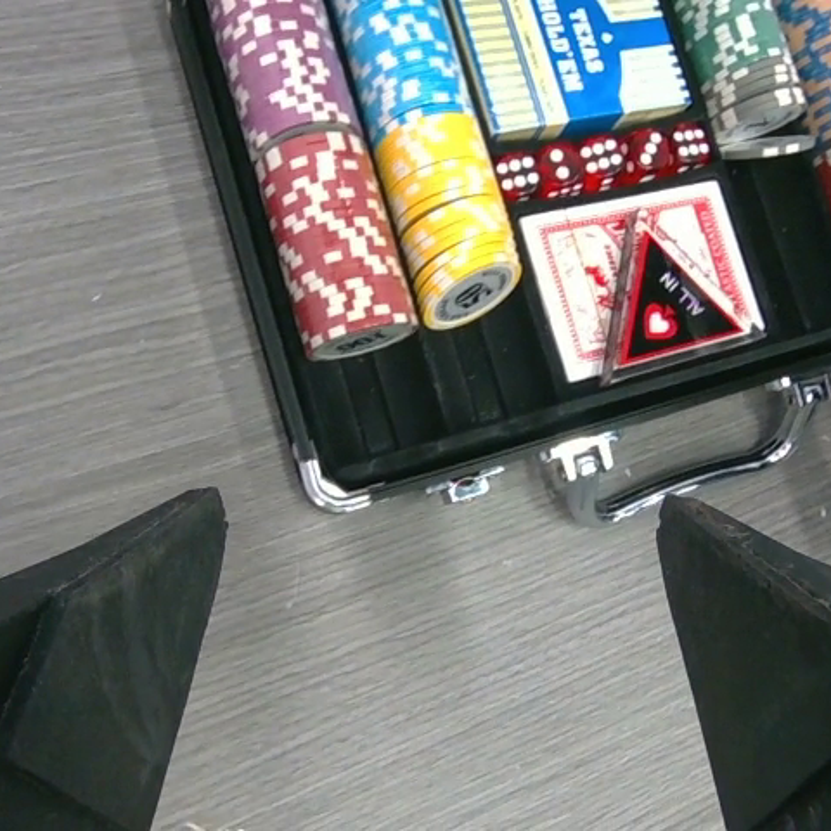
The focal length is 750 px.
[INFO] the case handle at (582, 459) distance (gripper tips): 12.8cm
